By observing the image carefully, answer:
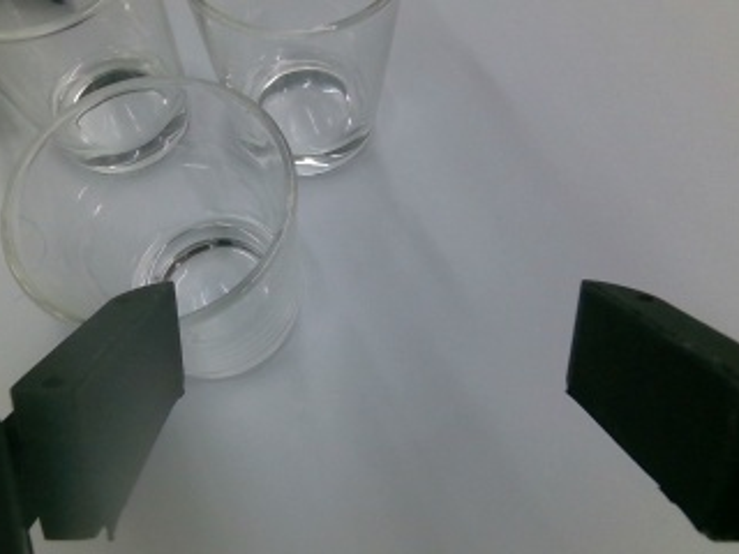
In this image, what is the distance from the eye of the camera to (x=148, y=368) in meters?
0.08

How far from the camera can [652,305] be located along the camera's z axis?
85mm

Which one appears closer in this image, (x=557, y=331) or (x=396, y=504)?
(x=396, y=504)

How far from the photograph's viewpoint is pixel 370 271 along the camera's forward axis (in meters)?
0.21

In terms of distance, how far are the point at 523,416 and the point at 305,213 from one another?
11.8 centimetres

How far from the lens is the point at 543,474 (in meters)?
0.18

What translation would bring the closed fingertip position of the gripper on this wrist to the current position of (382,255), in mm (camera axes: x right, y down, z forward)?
(5, -16, 98)

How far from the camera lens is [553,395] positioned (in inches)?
7.64

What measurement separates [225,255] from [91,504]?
0.15m

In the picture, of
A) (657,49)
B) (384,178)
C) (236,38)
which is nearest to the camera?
(236,38)

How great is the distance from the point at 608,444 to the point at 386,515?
8.5 centimetres

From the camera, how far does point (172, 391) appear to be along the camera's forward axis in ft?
0.29

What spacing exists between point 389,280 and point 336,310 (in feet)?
0.08

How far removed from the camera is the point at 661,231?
223 mm

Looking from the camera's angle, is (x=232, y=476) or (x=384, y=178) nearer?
(x=232, y=476)

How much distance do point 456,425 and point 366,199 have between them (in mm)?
100

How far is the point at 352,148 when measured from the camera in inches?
8.79

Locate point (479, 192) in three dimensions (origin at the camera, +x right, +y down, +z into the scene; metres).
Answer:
(0.047, -0.037, 0.224)

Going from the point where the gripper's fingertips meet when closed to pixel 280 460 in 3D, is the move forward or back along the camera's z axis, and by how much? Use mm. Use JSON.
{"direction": "forward", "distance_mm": 66}

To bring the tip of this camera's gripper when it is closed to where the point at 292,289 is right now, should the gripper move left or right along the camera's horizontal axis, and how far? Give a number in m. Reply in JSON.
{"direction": "left", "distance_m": 0.031}

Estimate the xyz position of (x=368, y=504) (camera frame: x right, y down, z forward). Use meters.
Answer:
(-0.001, 0.079, 0.176)

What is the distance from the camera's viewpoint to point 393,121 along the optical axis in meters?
0.24

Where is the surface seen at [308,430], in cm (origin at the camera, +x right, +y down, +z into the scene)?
(-2.3, 5.6, 18.3)

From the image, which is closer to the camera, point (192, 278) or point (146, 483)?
point (146, 483)

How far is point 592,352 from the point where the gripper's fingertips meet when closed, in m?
0.04

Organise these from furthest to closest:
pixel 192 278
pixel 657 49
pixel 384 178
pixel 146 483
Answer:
pixel 657 49, pixel 384 178, pixel 192 278, pixel 146 483
